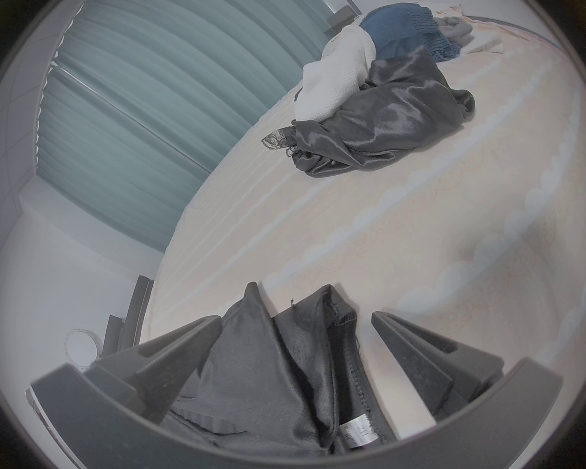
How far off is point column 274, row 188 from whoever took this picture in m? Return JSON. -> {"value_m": 0.270}
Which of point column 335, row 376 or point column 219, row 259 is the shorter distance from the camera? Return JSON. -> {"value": "point column 335, row 376"}
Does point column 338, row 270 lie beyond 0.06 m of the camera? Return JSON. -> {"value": true}
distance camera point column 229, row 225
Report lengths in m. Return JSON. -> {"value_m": 0.333}
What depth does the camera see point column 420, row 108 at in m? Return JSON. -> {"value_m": 0.097}
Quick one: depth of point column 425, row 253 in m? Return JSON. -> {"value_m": 0.091}
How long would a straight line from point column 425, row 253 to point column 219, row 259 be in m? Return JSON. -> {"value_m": 0.304}
